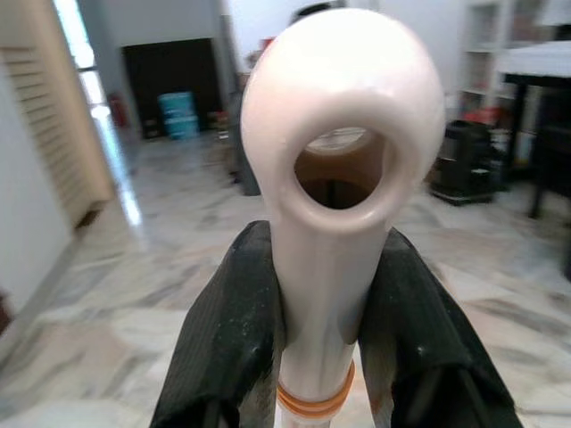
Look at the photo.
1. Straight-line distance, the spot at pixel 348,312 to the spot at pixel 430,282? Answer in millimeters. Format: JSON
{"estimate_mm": 17}
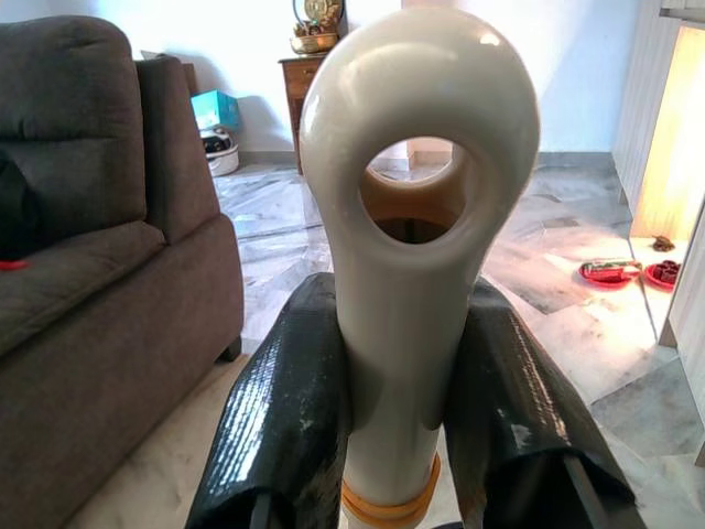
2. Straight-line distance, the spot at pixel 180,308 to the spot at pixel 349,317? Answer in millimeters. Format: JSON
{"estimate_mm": 966}
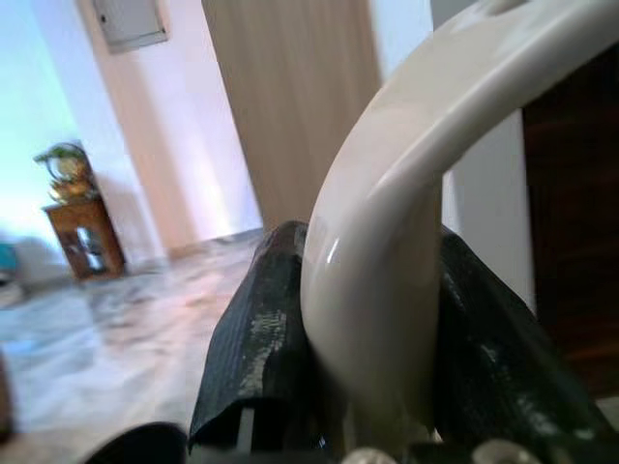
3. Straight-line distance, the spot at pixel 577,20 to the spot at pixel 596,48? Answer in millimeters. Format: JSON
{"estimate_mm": 7}
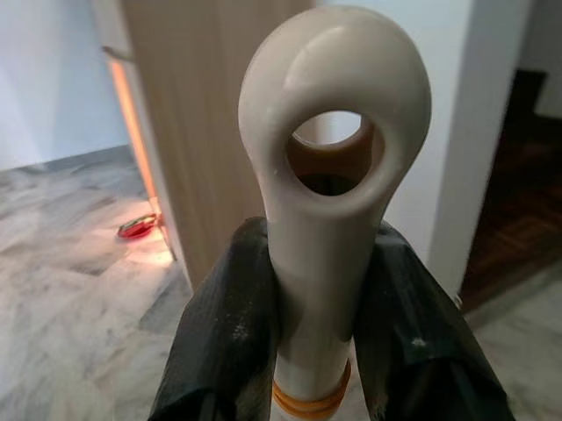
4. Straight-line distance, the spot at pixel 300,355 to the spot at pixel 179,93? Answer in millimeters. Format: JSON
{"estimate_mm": 834}
